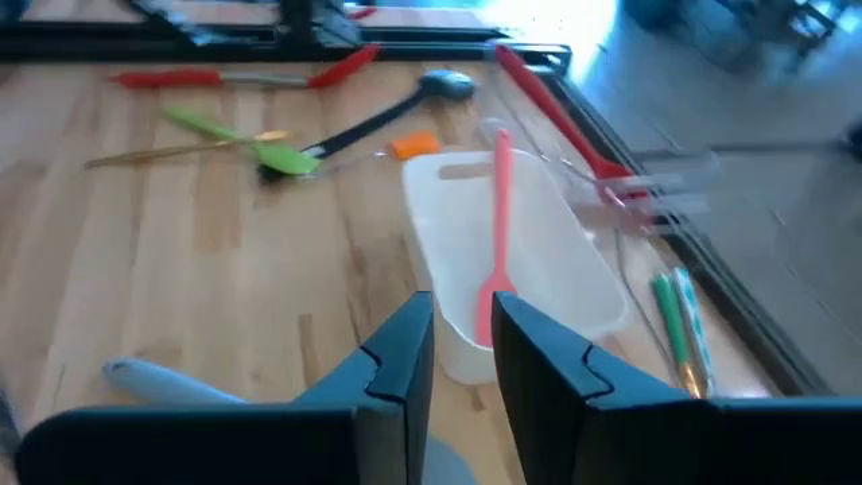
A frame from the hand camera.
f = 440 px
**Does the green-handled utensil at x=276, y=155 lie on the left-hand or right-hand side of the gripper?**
left

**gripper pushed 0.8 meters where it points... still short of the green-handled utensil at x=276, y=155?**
no

